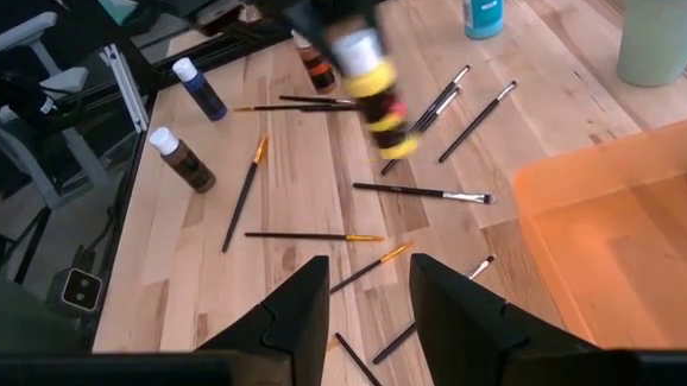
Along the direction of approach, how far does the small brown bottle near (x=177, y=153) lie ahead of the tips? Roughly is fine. 36cm.
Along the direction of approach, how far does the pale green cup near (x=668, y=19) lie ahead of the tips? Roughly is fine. 27cm.
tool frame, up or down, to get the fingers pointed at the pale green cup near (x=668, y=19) Up.
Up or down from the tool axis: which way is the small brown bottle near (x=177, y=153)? Down.
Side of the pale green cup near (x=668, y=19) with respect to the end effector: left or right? Right.
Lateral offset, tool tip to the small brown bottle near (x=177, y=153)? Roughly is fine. 21cm to the left.
